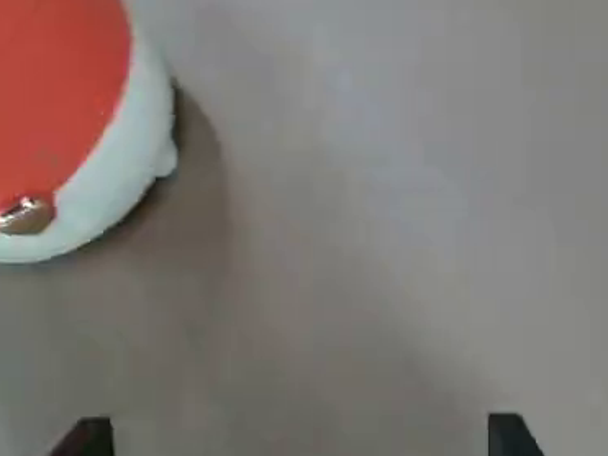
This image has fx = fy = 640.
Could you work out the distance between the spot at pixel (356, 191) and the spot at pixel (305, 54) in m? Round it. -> approx 0.10 m
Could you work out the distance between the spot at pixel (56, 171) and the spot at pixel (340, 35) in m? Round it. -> approx 0.18 m
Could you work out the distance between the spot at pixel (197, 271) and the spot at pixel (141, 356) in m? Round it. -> approx 0.05 m
